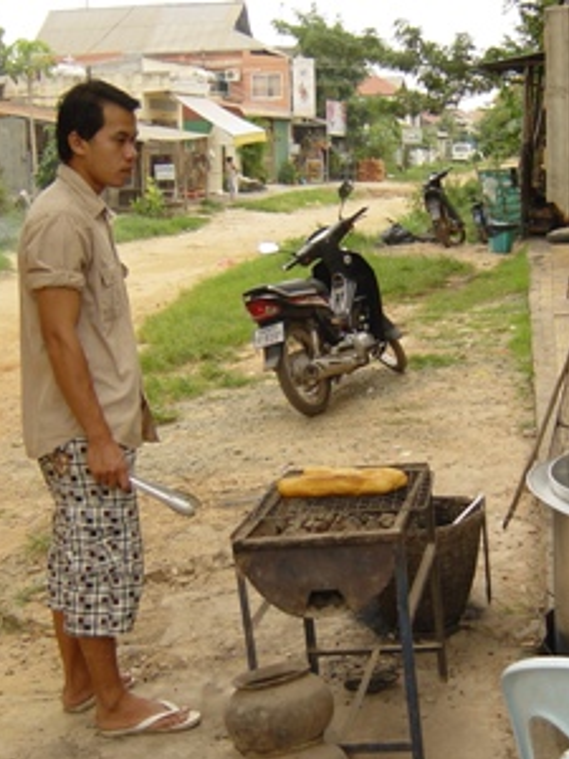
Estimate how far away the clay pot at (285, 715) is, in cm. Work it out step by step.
Edge pixels: (224, 710), (334, 710)
True span ≈ 31.5 cm
Apparent span = 334 - 224 = 110 px
Focal length ≈ 1240 px
Distance = focal length * true span / apparent span = 1240 * 31.5 / 110 = 355.1 cm
